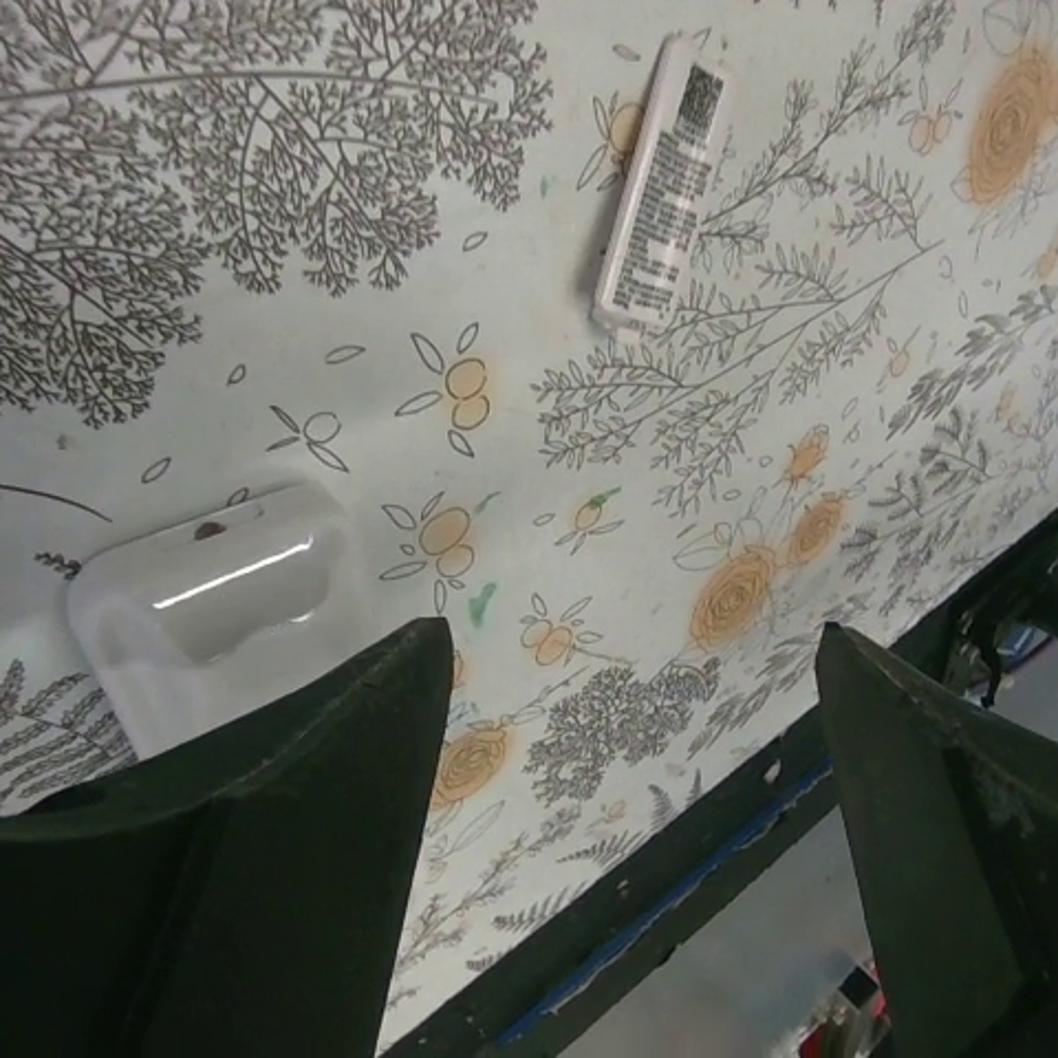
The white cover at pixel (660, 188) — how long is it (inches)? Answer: Around 2.2 in, longest side.
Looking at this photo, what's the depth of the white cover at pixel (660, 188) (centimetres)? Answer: It's about 18.2 cm away.
